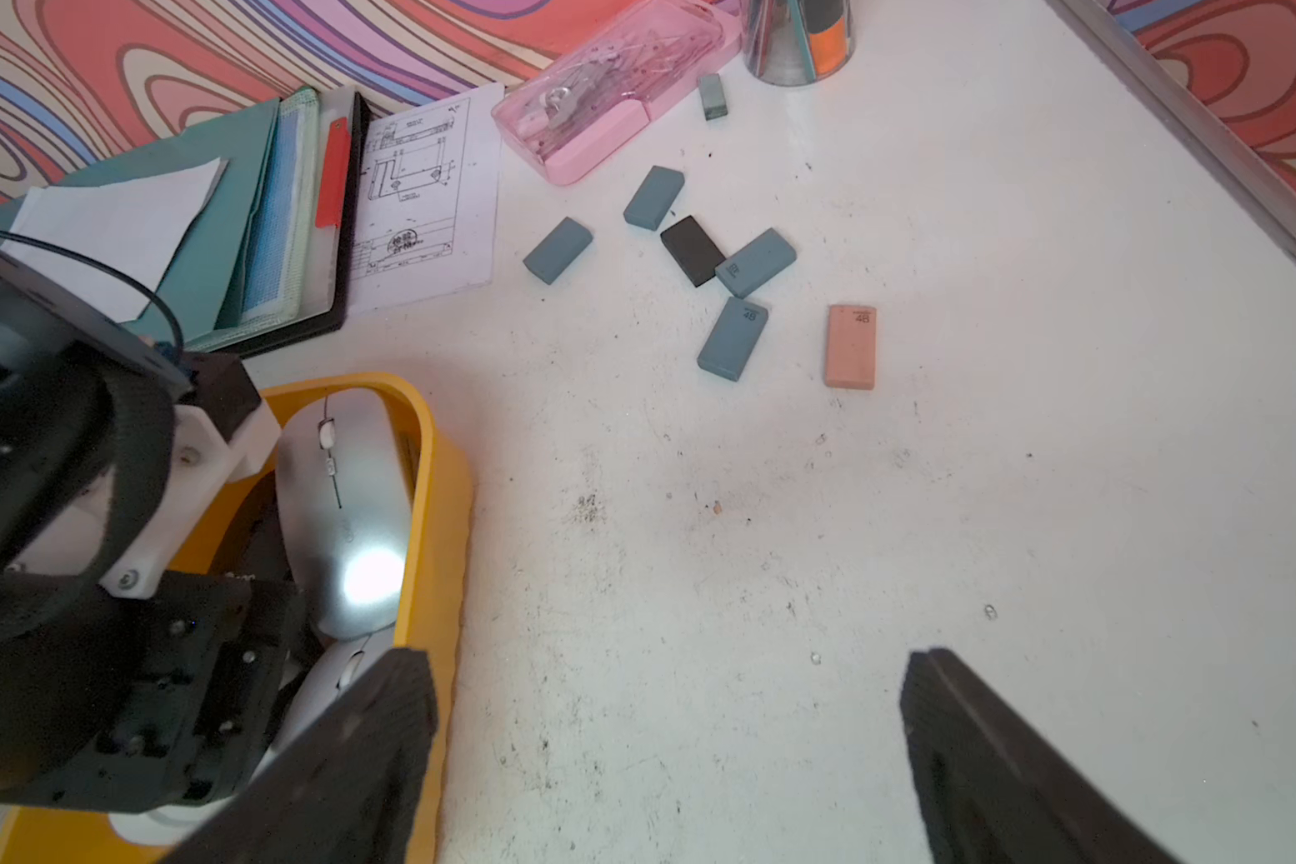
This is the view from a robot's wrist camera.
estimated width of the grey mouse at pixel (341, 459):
66 mm
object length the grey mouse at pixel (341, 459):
114 mm
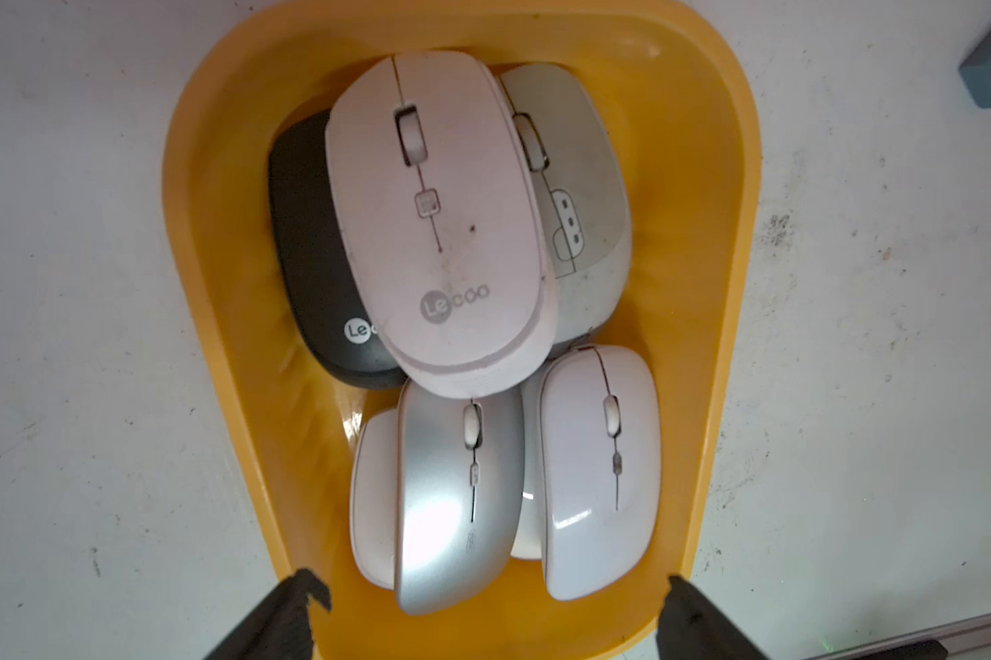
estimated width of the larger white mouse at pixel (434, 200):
57 mm
